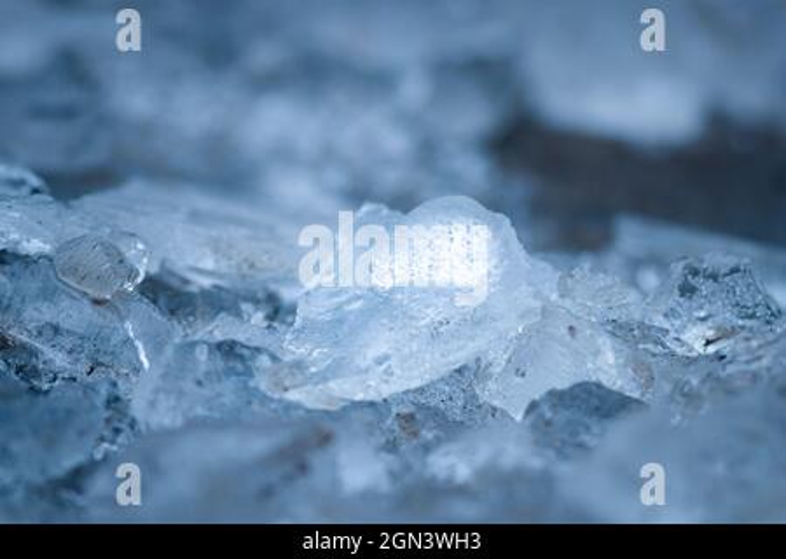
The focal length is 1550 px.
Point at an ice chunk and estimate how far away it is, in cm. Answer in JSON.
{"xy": [411, 320], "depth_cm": 39.4}
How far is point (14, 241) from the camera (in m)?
0.419
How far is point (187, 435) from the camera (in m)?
0.423
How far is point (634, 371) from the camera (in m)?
0.402
